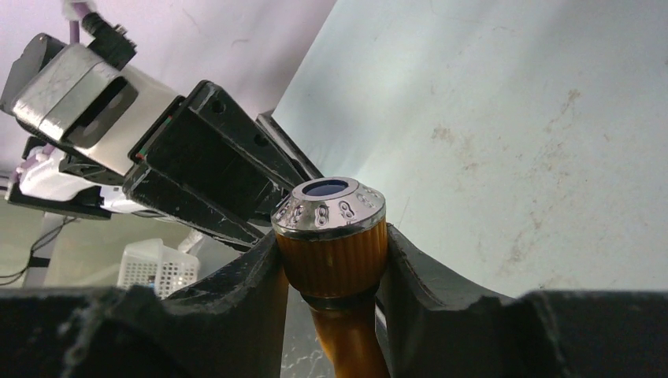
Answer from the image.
Query: Can you measure the point at (85, 249) to the point at (90, 214) in centimeters?
Result: 67.0
Query: What's the distance to the point at (90, 214) from the camera position in centimeters?
Result: 48.1
Query: Depth difference? the point at (214, 257) vs. the point at (326, 67). Measure in centimeters.
Result: 13.8
Query: How much further away from here is the point at (85, 249) than the point at (413, 232) in centimeters?
Result: 56.4
